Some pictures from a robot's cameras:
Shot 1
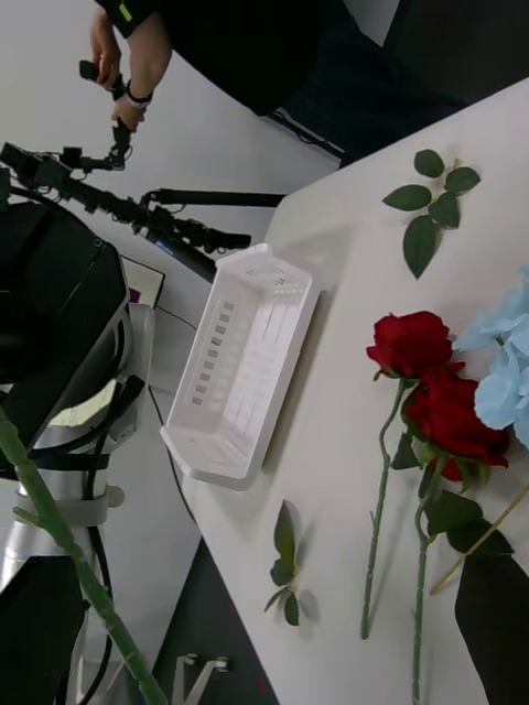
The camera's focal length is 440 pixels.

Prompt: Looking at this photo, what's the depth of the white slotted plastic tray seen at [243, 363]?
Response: Close to 0.87 m.

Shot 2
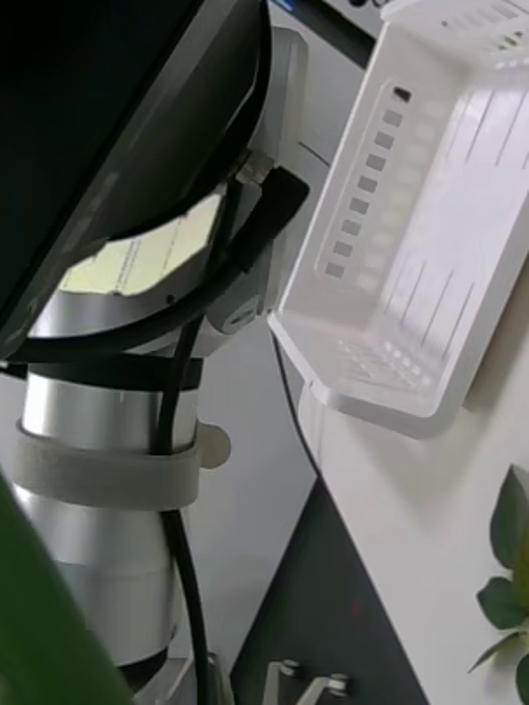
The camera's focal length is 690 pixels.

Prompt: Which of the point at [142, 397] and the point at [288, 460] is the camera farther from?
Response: My answer is the point at [288, 460].

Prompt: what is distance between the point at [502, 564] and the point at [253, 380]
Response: Best guess: 2.03 m.

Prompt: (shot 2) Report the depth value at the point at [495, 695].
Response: Approximately 0.46 m.

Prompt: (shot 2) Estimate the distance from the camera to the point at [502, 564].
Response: It's roughly 0.46 m from the lens.

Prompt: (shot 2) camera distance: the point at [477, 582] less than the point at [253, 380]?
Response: Yes.

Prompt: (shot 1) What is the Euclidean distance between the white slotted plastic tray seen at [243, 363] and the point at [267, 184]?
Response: About 1.76 m, straight-line.

